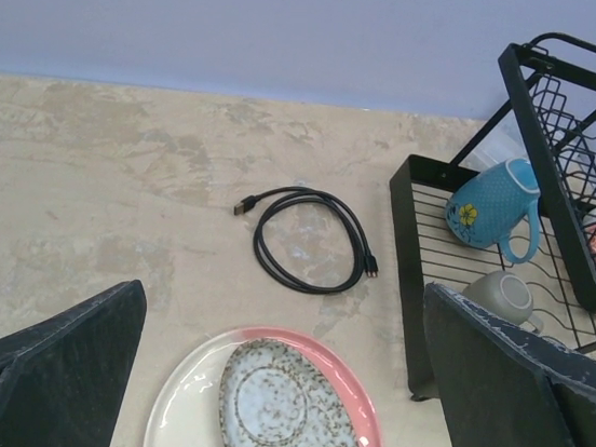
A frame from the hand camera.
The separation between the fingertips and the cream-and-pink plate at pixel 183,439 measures 295 mm.
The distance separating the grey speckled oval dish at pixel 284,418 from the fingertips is 303 mm.
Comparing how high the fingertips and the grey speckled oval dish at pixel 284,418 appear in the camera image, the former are higher.
